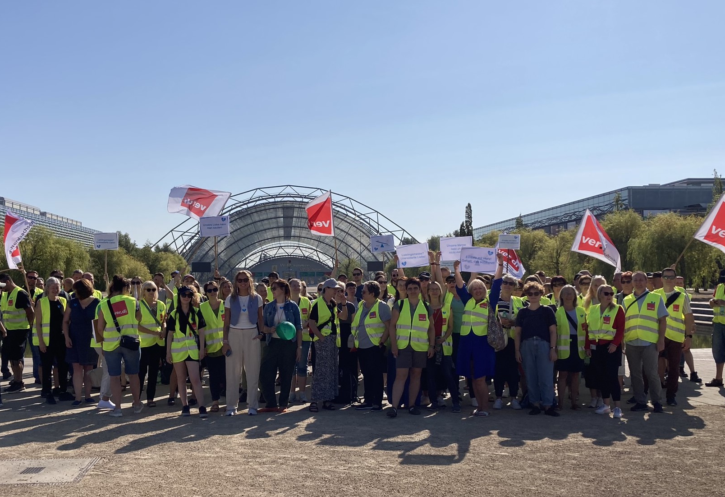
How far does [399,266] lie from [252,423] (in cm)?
610

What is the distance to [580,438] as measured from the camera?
7.32 meters

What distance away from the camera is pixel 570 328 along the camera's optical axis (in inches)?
360

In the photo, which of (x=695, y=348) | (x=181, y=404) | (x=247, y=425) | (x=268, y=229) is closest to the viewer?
(x=247, y=425)

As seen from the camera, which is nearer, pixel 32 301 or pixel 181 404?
pixel 181 404

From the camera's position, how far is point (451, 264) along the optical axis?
2052 cm

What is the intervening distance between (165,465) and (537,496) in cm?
332

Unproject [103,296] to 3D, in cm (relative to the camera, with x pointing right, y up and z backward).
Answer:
(-397, -74, -1001)

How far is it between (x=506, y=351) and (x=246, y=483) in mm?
5009

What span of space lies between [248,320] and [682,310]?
22.0 feet

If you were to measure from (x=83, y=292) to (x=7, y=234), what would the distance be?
21.7 ft

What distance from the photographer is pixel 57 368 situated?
32.5 ft

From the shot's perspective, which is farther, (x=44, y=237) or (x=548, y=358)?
(x=44, y=237)

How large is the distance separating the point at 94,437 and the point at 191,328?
206 centimetres

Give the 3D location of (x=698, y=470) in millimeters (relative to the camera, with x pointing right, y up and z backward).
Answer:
(3004, -1986, -5971)

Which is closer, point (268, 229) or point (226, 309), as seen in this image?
point (226, 309)

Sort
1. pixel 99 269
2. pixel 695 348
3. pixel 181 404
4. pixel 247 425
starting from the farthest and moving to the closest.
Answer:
pixel 99 269, pixel 695 348, pixel 181 404, pixel 247 425

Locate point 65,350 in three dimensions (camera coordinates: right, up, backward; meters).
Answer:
(-4.49, -1.54, -9.84)

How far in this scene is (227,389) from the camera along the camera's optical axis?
878cm

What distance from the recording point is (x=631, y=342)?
9143 millimetres

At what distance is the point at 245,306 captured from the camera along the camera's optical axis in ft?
28.9

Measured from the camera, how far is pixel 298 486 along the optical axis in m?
5.45

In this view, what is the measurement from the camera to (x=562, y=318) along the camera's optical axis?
362 inches
